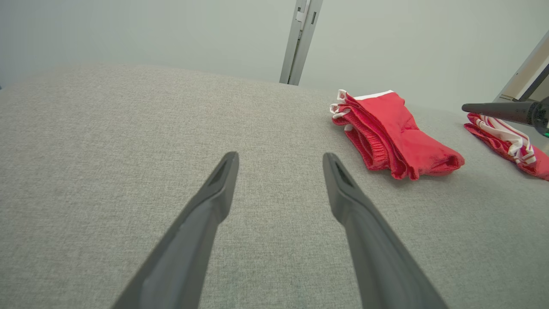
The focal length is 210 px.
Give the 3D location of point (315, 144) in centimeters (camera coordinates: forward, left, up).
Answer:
(28.5, -5.5, 0.3)

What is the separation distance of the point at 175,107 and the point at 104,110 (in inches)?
3.32

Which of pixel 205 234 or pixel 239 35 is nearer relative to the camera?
pixel 205 234

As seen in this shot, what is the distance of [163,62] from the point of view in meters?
0.70

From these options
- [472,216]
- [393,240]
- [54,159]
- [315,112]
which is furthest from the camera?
[315,112]

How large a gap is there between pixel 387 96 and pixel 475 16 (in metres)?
0.77

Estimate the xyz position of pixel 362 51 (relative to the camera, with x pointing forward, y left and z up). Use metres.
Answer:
(0.752, -0.320, 0.348)

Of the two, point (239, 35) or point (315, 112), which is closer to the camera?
point (315, 112)

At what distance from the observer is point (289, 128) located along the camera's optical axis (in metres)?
0.30

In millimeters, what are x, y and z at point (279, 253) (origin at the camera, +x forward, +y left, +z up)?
(173, -4, -89)

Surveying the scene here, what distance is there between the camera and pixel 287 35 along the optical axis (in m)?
0.69

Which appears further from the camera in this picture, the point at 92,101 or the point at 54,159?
the point at 92,101

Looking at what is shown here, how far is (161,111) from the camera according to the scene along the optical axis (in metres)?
0.28

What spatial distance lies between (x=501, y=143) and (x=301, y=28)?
61.0cm

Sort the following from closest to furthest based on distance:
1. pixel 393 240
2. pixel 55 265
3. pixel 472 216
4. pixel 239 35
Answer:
pixel 393 240 < pixel 55 265 < pixel 472 216 < pixel 239 35

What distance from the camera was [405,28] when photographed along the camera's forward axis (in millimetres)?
717

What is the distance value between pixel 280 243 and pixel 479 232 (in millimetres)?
243

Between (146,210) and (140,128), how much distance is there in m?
0.11

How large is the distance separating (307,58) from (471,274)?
28.05 inches

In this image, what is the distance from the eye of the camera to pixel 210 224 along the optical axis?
2.83 inches

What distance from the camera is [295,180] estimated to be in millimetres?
229

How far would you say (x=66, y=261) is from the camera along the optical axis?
5.40 inches

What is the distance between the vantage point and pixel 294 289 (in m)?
0.16
